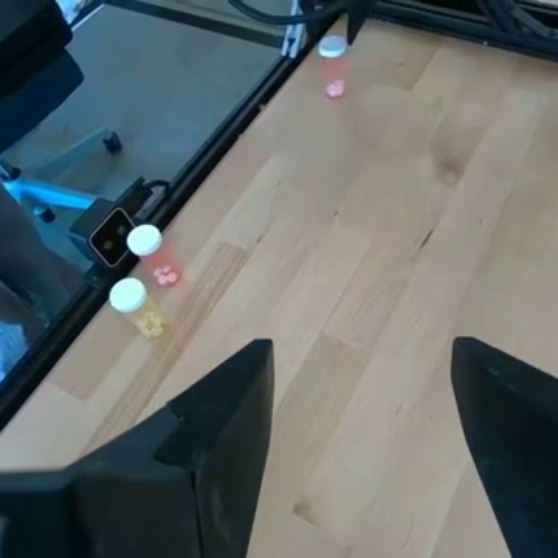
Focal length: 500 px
**Question:** Which side of the photo is the white cap at 129,293 on, left or right?
**Answer:** left

**Question:** To hold on to the pink bottle at 146,245 for as long as possible while panning, which way should the camera go, right or left?
**Answer:** left

**Question:** To come at the pink bottle at 146,245 from its side facing the gripper, should you approach it from its right or left, in the camera's view?
**Answer:** right

**Question:** If the photo were flipped vertically, which side would the white cap at 129,293 be on, left or right?
**Answer:** left

